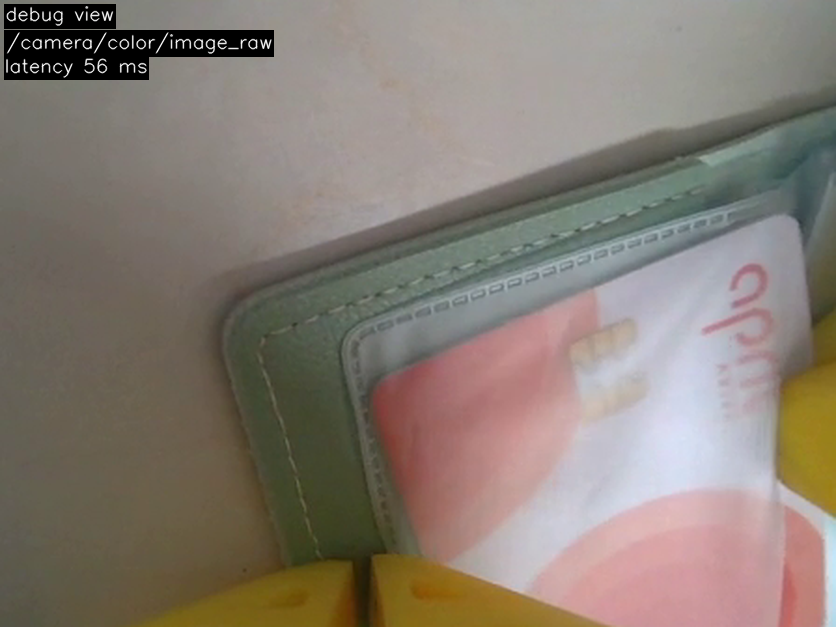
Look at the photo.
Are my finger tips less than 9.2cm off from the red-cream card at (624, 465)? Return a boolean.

True

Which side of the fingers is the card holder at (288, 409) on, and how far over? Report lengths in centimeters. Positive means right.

-0.7

